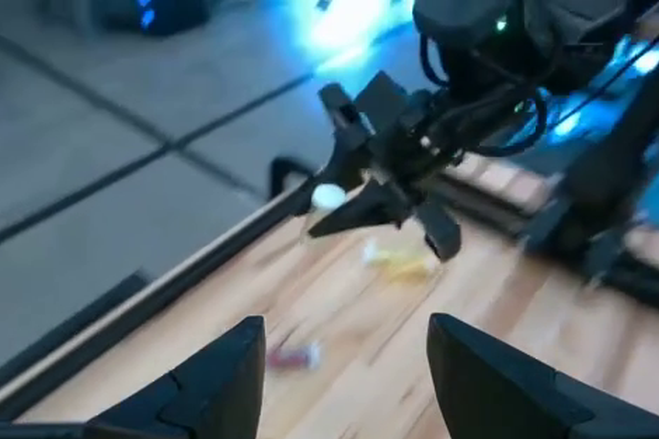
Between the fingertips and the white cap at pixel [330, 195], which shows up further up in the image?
The white cap at pixel [330, 195]
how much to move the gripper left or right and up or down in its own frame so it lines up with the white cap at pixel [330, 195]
Right: 1.0 cm / down: 2.7 cm
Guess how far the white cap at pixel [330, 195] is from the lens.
38.3 cm
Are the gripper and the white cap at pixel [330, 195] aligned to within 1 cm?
No
